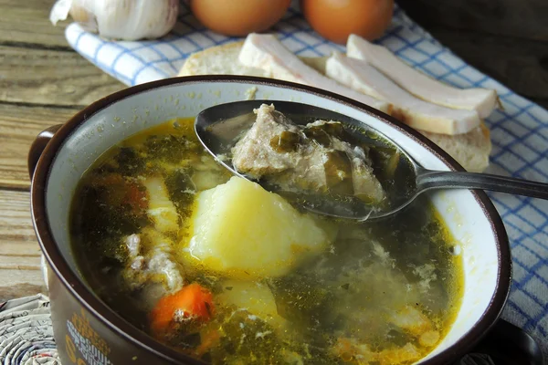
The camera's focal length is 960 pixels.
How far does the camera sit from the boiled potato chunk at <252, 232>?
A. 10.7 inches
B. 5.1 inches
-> A. 10.7 inches
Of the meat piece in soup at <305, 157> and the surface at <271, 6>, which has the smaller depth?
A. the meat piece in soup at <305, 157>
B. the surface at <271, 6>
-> A. the meat piece in soup at <305, 157>
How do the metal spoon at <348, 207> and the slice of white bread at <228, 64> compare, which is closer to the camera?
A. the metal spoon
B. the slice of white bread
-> A. the metal spoon
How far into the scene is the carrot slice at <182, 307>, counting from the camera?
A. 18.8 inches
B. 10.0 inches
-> B. 10.0 inches
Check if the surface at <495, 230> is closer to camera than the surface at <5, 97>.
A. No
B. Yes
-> B. Yes
